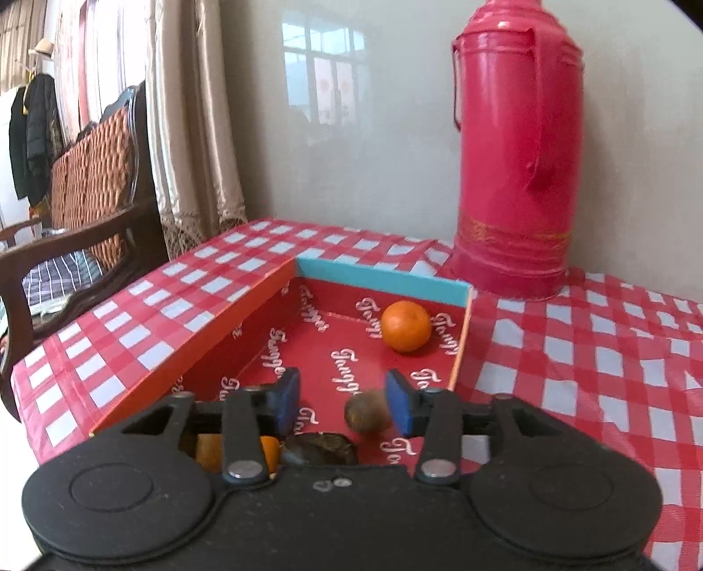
Tell me how far it is between the tall red thermos at [515, 158] and the small brown fruit at [369, 414].
Answer:
255 mm
Compute the depth of the tall red thermos at [515, 158] in camera coordinates.
Answer:
253 mm
How far off is the orange at [404, 326] from whoever took this picture?
Answer:
248 mm
How much distance separates the camera from the red cardboard box at [229, 333]?
Answer:
238 mm
In terms of depth, which comes first from the camera: the small brown fruit at [369, 414] or the dark fruit at [320, 448]?
Answer:
the dark fruit
